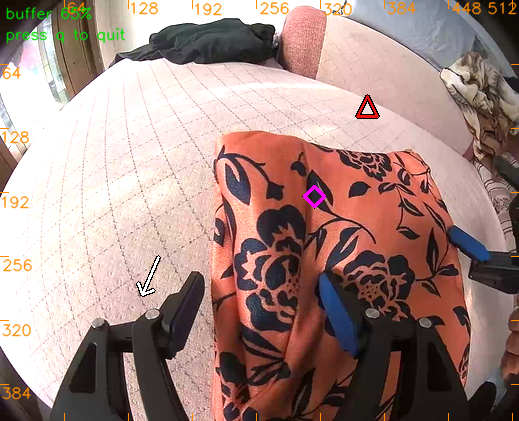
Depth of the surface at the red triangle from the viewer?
The surface at the red triangle sits about 0.335 m away.
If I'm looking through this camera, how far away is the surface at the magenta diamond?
The camera is 0.126 m from the surface at the magenta diamond.
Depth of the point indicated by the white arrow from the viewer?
Estimated at 0.124 m.
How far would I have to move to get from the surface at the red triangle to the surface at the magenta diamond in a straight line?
Around 0.374 m.
